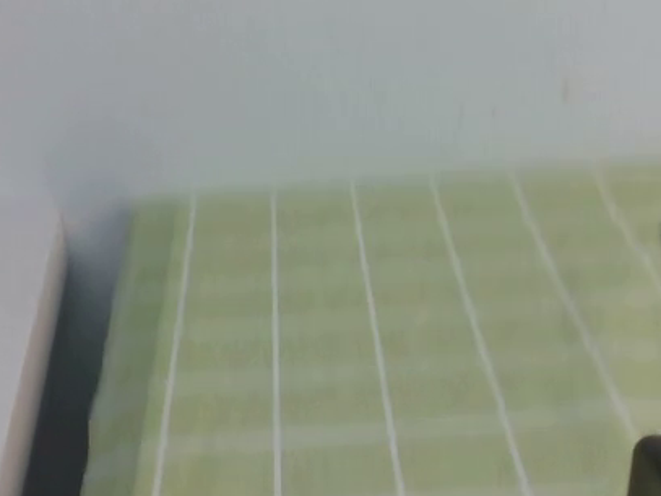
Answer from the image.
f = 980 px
In this picture, how far from the camera is the spot at (449, 5)? Roughly is fine. 559 millimetres
At what distance from the camera does the spot at (387, 423) appear? Roughly is fine. 423 millimetres
How far off is the spot at (401, 226) from whoever took this picture? Roughly is fine. 570 millimetres
Find the distance between the spot at (387, 423) and the spot at (125, 391). Roughly is fine. 123 millimetres
